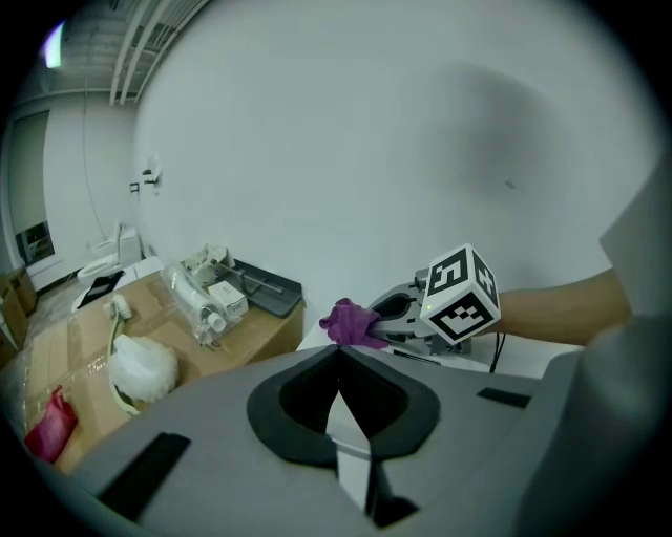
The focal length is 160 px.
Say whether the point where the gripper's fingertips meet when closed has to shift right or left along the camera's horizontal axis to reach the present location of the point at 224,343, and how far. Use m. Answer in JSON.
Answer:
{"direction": "left", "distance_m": 0.260}

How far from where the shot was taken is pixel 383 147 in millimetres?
257

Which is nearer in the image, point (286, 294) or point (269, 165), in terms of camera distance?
point (269, 165)

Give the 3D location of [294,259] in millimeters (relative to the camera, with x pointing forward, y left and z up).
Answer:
(424, 117, 22)

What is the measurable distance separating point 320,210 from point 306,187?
6.6cm

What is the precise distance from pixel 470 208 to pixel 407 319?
0.797 ft

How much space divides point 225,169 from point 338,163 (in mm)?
407

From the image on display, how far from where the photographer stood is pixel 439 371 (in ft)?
0.210

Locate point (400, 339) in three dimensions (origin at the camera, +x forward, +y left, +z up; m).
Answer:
(0.202, -0.088, -0.100)

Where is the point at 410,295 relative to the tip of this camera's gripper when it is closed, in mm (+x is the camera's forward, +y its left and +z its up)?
(118, -103, 11)

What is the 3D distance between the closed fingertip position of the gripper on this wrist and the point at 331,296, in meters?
0.313

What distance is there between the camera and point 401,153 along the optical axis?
0.820 ft

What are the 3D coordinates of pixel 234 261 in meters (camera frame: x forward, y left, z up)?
(0.519, 0.373, 0.022)

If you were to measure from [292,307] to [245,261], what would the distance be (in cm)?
25.4

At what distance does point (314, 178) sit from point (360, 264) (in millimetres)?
223

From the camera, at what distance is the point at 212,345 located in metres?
0.276

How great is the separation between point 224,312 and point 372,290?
356 mm

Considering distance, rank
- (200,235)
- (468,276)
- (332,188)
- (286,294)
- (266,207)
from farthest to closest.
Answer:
(200,235)
(286,294)
(266,207)
(332,188)
(468,276)

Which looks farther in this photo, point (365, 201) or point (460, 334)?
point (365, 201)

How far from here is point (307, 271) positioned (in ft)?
1.384

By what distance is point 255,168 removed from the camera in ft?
1.220

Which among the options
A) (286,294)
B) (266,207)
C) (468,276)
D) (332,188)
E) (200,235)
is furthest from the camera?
(200,235)

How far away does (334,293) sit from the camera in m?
0.413

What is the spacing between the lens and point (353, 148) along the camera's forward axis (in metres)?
0.277

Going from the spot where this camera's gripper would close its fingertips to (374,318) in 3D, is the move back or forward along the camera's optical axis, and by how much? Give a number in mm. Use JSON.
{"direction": "forward", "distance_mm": 127}

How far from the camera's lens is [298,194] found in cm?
35.5

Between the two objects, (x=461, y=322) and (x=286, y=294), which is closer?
(x=461, y=322)
